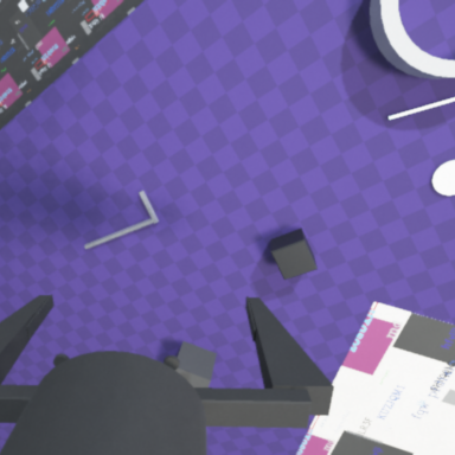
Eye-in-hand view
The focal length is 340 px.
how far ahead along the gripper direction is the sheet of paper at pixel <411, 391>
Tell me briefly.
Around 8.4 centimeters to go.
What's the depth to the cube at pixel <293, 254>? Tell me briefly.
The cube at pixel <293, 254> sits about 25.0 centimeters away.
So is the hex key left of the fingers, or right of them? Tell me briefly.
Pretty sure it's left.
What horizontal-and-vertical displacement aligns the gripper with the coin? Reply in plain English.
Needs 19.8 centimeters to the right and 4.7 centimeters up to point at the coin.
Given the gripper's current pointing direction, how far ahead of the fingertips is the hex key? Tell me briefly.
12.8 centimeters forward.
